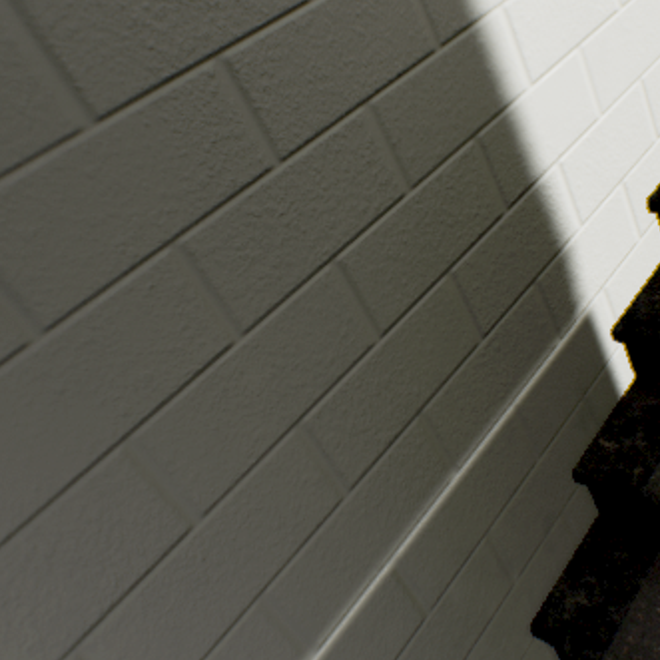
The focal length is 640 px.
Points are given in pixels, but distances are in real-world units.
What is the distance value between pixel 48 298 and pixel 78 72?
269mm

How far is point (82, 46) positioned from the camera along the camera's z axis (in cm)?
77

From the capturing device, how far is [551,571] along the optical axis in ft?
4.68

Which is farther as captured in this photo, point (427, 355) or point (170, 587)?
point (427, 355)

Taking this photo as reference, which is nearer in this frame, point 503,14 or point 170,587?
point 170,587

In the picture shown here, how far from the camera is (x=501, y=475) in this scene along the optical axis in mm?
1295

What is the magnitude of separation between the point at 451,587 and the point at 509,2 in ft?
3.71

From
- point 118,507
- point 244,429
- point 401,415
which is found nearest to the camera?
point 118,507

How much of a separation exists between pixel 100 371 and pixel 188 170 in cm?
28

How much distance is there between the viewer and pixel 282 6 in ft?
3.00

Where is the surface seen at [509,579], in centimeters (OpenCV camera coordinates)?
(38, 53, 134)

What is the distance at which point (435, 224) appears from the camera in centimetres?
113

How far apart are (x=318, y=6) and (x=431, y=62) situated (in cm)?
24

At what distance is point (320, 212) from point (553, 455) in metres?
0.80

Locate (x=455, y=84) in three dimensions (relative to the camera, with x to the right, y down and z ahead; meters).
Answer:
(0.23, -0.44, 1.13)

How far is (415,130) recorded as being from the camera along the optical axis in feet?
3.55

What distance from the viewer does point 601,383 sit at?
4.88 feet

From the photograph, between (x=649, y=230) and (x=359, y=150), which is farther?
(x=649, y=230)

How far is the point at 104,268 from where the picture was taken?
81cm

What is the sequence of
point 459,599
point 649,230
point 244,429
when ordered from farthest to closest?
point 649,230
point 459,599
point 244,429

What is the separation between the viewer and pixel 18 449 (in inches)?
30.2

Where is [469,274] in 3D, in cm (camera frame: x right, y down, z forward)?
(27, -11, 119)

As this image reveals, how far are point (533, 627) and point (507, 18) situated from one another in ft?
4.16
